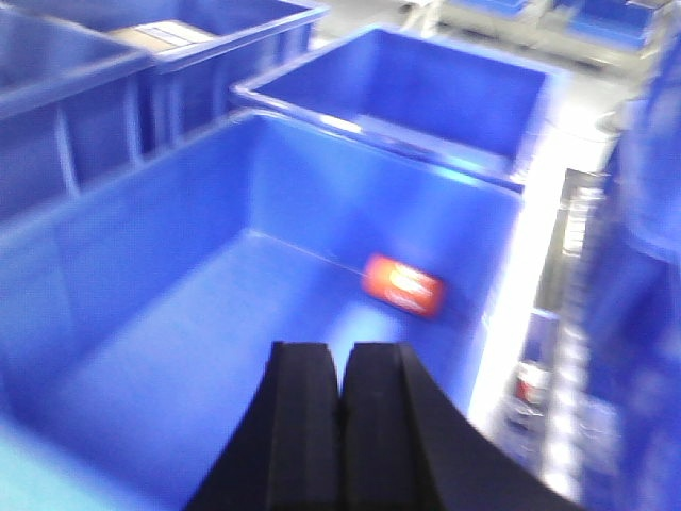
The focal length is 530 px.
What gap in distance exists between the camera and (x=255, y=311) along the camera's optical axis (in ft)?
1.76

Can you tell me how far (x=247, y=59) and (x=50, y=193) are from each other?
0.34m

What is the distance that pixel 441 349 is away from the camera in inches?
20.73

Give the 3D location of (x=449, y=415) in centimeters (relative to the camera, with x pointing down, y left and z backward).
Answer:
(2.9, -1.8, -8.6)

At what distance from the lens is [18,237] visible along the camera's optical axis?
13.29 inches

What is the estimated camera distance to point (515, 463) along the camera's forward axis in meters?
0.08

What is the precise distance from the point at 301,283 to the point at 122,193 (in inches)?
9.00

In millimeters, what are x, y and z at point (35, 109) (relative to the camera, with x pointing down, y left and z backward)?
(-120, 282, -492)

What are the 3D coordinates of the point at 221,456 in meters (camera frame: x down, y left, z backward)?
(0.033, 0.018, -0.079)

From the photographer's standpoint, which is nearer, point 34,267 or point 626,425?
point 34,267

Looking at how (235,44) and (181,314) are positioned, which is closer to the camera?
(181,314)

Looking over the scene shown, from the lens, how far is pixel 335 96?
2.744 ft

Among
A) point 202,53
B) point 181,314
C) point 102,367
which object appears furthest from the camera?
point 202,53

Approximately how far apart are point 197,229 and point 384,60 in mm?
560

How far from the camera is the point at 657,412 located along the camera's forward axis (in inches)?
16.31

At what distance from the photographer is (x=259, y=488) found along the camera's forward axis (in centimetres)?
7.1

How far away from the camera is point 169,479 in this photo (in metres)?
0.39

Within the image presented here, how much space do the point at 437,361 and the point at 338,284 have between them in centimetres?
13.9

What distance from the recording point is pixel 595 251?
69.3cm

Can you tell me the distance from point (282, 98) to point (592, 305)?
1.459ft

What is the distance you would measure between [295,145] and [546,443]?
1.255ft

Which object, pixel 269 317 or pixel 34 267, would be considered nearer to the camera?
pixel 34 267

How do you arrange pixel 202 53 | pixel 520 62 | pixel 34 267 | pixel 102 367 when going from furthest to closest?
pixel 520 62 > pixel 202 53 > pixel 102 367 > pixel 34 267
